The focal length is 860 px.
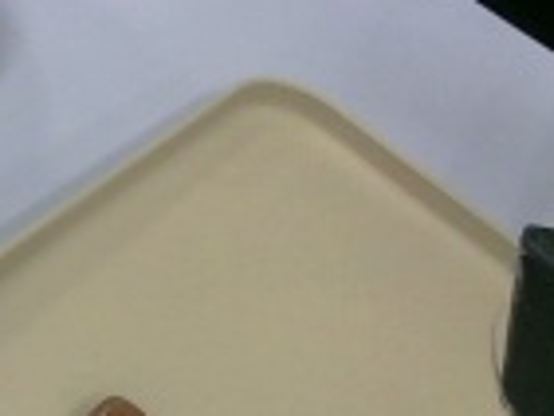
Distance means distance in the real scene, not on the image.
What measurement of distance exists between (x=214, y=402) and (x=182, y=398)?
0.033 ft

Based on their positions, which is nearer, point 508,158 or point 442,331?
point 442,331

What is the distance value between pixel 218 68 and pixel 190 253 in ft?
0.368

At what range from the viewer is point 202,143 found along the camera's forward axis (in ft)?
1.046

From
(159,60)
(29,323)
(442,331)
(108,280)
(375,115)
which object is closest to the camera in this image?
(29,323)

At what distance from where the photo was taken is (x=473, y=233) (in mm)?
352

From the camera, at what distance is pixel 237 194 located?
12.18 inches

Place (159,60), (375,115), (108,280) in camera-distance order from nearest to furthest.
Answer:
(108,280)
(159,60)
(375,115)

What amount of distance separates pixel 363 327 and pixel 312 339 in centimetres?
2.4

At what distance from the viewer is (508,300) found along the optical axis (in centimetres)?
34.4

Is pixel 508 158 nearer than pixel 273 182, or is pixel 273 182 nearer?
pixel 273 182

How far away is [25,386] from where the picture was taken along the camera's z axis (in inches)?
8.53

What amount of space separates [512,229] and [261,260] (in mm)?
135

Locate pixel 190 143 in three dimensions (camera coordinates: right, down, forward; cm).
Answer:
(-3.2, -2.4, 31.3)

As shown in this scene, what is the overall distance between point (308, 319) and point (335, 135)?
101 mm

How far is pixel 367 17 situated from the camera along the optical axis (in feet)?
1.493

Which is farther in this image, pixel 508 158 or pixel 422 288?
pixel 508 158

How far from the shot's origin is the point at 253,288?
282mm

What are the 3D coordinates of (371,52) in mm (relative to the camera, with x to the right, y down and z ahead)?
(44, -76, 431)

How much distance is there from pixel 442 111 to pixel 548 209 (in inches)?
2.60

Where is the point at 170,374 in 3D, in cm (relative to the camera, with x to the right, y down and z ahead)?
(-3.1, 4.8, 24.2)

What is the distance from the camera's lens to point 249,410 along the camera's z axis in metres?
0.248

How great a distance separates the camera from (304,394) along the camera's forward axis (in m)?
0.262
